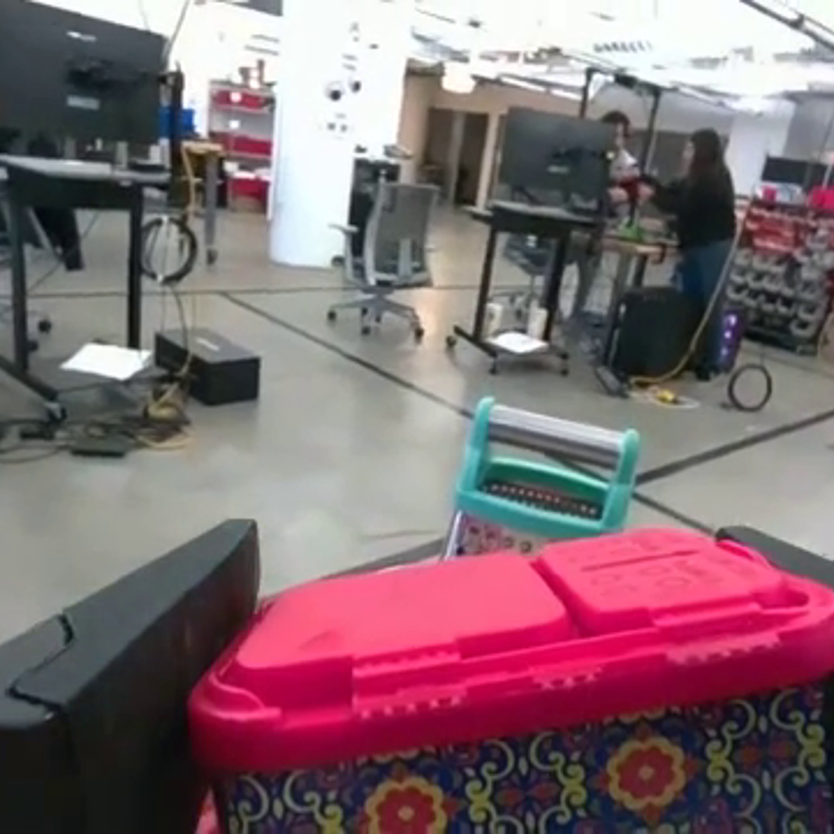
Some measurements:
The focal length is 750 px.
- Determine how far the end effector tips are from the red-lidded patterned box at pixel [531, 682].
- 43 mm.
